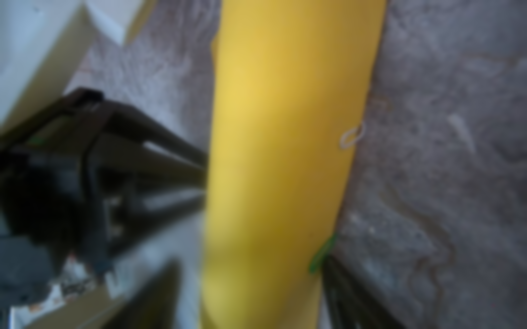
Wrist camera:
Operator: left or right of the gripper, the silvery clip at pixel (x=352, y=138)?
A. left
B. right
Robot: B. right
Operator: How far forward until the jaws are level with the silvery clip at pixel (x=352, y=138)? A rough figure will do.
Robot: 12 millimetres.
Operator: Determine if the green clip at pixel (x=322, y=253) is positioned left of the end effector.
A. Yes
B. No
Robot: B. No
